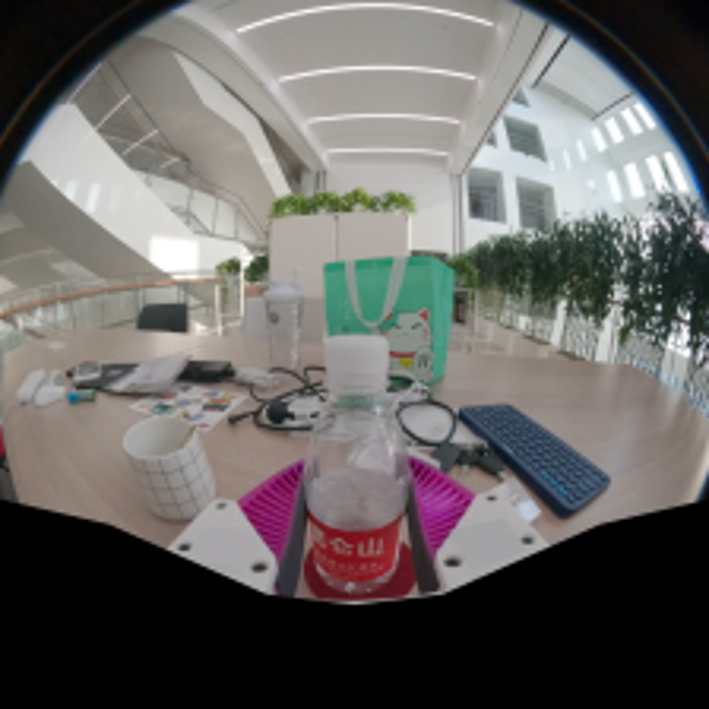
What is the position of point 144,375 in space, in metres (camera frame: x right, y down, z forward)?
(-0.480, 0.050, 0.486)

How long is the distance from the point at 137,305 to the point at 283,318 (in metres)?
4.02

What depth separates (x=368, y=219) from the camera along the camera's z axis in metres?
2.63

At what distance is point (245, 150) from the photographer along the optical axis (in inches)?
166.19

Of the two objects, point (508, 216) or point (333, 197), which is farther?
point (508, 216)

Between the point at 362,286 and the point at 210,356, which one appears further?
the point at 210,356

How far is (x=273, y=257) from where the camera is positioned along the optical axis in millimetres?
2842

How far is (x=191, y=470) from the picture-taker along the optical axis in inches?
7.47

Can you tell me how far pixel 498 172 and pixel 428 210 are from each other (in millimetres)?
2067

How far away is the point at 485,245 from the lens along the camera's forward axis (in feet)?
13.03

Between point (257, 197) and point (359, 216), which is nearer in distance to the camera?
point (359, 216)

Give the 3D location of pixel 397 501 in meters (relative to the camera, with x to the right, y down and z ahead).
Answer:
(0.017, 0.061, 0.102)

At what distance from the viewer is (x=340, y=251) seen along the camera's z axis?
9.036ft

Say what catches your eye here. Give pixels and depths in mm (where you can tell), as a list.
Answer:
- dark keyboard [533,451]: 293 mm
- wooden table [587,406]: 426 mm
- clear plastic water bottle [356,492]
- teal bag [394,308]: 510 mm
- white paper cup [169,463]: 170 mm

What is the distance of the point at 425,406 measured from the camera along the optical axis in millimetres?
462

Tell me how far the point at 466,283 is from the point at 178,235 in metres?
4.28

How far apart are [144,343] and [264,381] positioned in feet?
2.50

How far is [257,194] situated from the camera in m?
5.32
